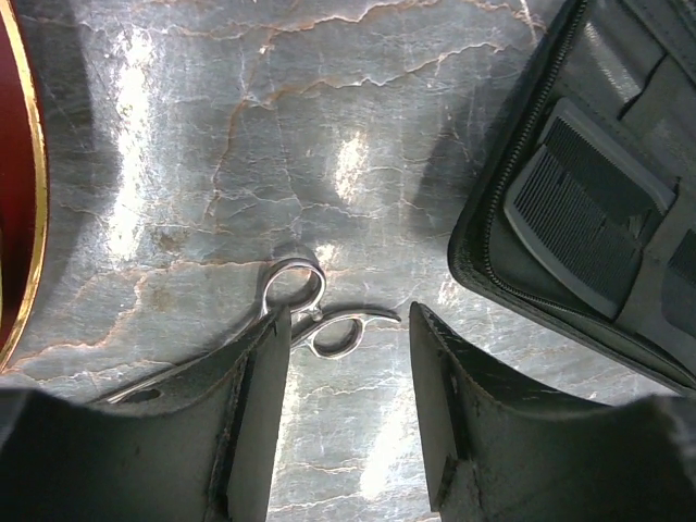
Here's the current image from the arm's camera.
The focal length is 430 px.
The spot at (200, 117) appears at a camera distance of 14.2 cm.
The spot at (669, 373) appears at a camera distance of 22.6 cm.
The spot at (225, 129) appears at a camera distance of 14.5 cm.
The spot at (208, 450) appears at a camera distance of 6.6 cm.
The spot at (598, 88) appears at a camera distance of 16.7 cm.
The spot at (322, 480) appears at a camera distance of 23.5 cm.
